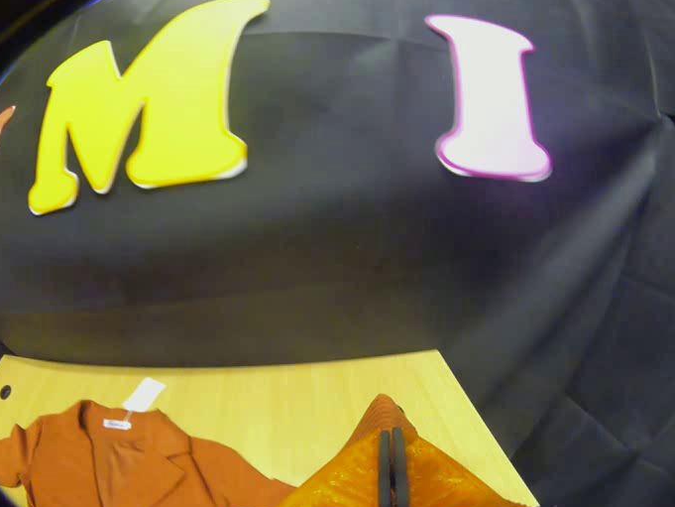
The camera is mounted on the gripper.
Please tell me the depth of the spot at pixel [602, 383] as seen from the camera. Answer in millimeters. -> About 434 mm.
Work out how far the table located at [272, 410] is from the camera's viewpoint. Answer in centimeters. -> That's 41.4 cm.
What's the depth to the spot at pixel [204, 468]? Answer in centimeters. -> 29.1 cm or so.
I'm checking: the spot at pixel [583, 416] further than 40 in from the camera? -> No
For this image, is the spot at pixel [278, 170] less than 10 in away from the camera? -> No
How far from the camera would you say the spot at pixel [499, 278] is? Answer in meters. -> Depth: 0.472 m.
